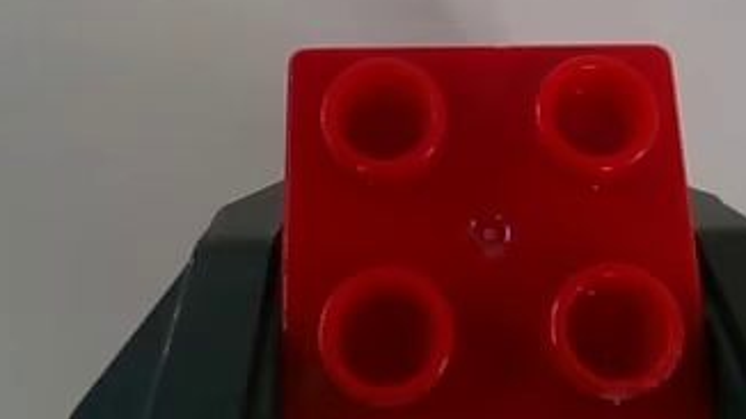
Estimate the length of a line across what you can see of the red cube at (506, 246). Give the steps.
Physical size ≈ 3.3 cm
Edges: (282, 252), (692, 242)
Apparent size = sqrt((692 - 282)^2 + (252 - 242)^2) = 410 px
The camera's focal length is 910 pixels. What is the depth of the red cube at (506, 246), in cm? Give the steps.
Depth = focal length * physical size / apparent size = 910 * 3.3 / 410 = 7.3 cm
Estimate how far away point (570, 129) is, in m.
0.076
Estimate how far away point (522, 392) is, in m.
0.068
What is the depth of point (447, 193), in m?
0.072
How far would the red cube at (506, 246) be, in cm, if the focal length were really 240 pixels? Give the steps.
Depth = focal length * physical size / apparent size = 240 * 3.3 / 410 = 1.9 cm
